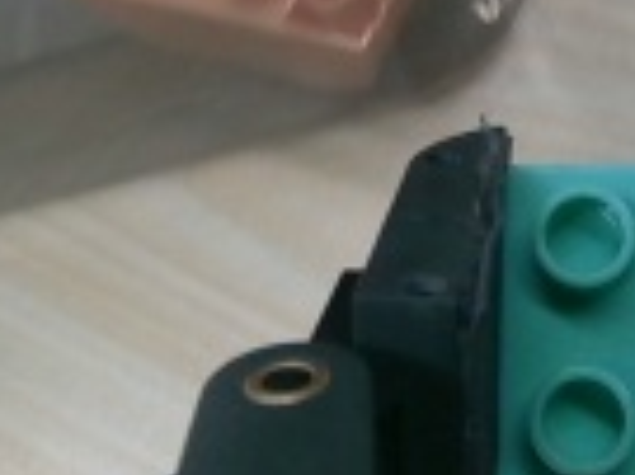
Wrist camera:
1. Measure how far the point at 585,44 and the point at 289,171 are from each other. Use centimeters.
About 6 cm apart.
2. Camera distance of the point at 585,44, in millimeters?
It's 172 mm away.
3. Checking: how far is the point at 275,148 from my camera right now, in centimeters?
19 cm.
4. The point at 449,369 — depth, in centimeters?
Approximately 7 cm.
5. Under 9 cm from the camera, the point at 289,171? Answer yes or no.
no
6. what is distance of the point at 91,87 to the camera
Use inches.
Its depth is about 8 in.
